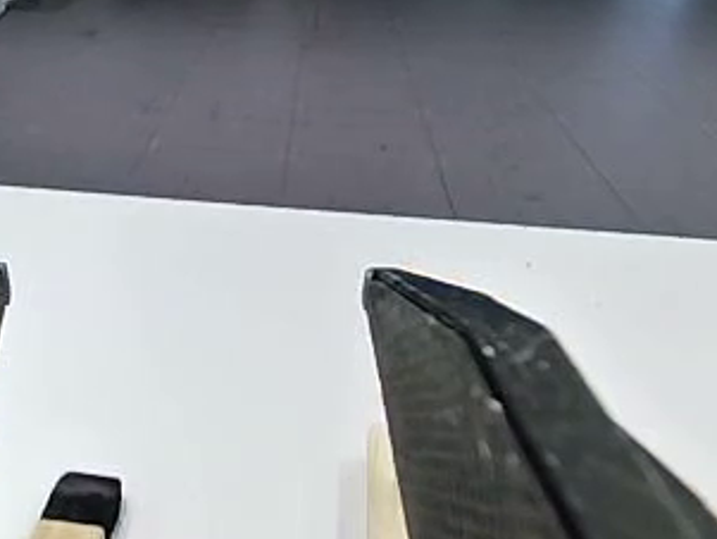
> what depth is the surface at (541, 251) at
Measure in cm. Roughly is fine.
approx. 46 centimetres
> Given the surface at (258, 218) and the surface at (244, 282), return the one closer to the camera.
the surface at (244, 282)
> Find the distance between the surface at (284, 449) and the surface at (186, 354). Measure in cm. Roughly is fine.
approx. 8 centimetres
